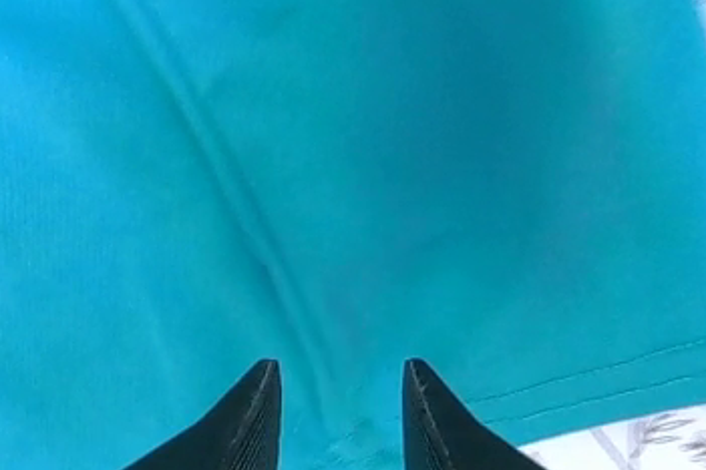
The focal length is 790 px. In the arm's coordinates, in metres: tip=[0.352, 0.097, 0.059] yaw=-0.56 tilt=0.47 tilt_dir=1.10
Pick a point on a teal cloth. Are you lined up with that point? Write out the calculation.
Teal cloth: pixel (115, 93)
Going straight down, the gripper lands at: (351, 276)
Error right in the picture ≈ -0.054 m
Error up in the picture ≈ 0.044 m
Picture right, in the arm's axes = (cos(yaw), sin(yaw)) = (cos(-0.56), sin(-0.56)) = (0.847, -0.531)
Picture up, in the arm's axes = (-sin(yaw), cos(yaw)) = (0.531, 0.847)
Move = error right * picture right + error up * picture up = -0.054 * (0.847, -0.531) + 0.044 * (0.531, 0.847) = (-0.022, 0.066) m
New position = tip + move = (0.352, 0.097) + (-0.022, 0.066) = (0.330, 0.163) m
Length of the move = sqrt((-0.022)^2 + 0.066^2) = 0.070 m
Lined up (within 0.02 m)? 0.070 >= 0.02, so no
